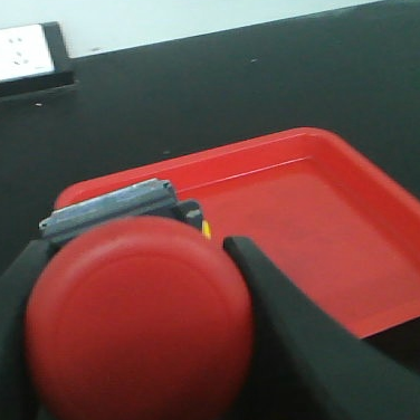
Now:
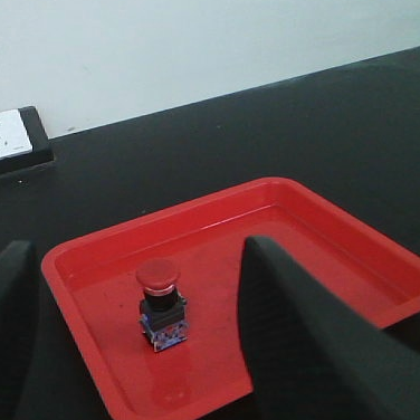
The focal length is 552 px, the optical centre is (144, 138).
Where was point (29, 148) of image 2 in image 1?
[50, 68]
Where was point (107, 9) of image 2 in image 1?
out of view
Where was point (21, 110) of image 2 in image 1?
[44, 25]
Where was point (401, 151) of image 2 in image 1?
out of view
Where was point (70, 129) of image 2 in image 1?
[95, 48]
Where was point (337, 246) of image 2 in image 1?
[373, 212]
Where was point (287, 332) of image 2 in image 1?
on the gripper
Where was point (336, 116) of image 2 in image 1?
[384, 59]
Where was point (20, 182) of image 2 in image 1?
[38, 105]
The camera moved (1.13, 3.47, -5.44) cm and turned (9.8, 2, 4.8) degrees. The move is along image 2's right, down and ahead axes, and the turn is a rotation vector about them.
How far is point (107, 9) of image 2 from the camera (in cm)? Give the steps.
Same point in image 1: out of view, so can't triangulate
Depth by eye ≈ 93.1 cm
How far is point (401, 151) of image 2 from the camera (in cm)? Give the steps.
Same point in image 1: out of view, so can't triangulate
Depth by eye ≈ 81.3 cm
